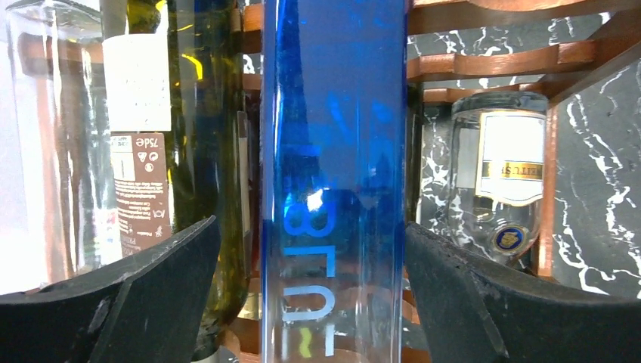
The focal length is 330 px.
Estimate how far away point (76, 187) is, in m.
0.213
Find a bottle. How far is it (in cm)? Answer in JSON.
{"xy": [172, 52], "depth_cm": 15.6}
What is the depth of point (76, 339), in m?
0.060
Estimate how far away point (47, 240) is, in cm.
22.1
